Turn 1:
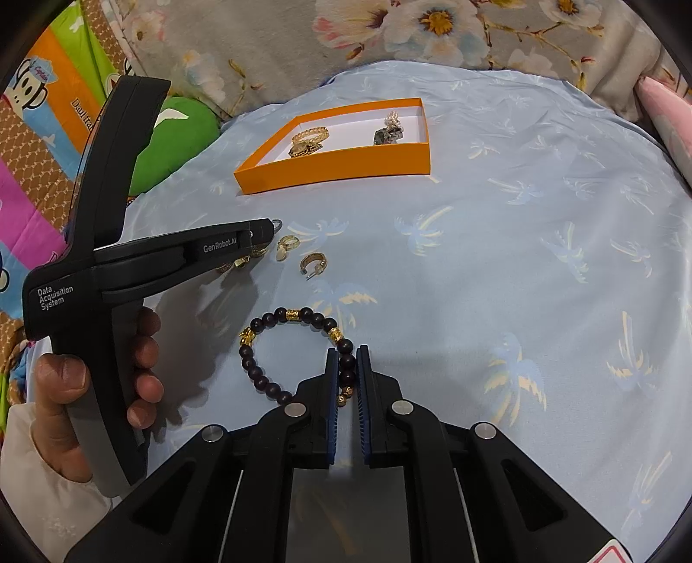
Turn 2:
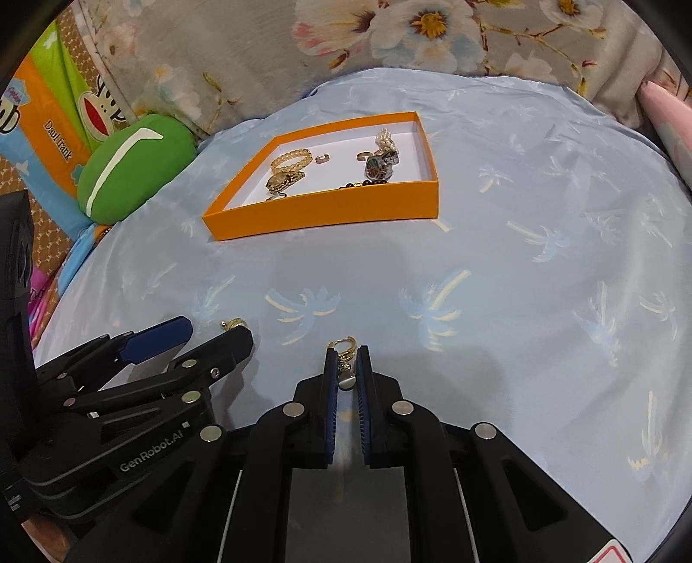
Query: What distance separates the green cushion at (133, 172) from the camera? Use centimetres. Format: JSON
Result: {"result_cm": 42.9}
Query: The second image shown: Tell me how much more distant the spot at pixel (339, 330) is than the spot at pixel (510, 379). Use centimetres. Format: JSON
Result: {"result_cm": 4.1}
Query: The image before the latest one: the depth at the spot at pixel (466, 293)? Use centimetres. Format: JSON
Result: {"result_cm": 13.6}
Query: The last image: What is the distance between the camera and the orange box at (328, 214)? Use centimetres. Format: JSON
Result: {"result_cm": 19.9}
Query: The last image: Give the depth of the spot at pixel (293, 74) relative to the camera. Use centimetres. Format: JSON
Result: {"result_cm": 41.9}
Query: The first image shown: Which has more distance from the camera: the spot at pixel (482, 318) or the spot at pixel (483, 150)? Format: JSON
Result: {"result": "spot at pixel (483, 150)"}
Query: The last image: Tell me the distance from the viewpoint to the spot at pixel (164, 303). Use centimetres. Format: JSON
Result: {"result_cm": 20.0}
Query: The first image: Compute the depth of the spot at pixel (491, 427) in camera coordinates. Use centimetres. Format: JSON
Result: {"result_cm": 6.5}
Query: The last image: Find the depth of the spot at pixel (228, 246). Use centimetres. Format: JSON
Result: {"result_cm": 22.6}
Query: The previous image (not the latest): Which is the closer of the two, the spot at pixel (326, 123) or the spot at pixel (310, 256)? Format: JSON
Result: {"result": "spot at pixel (310, 256)"}
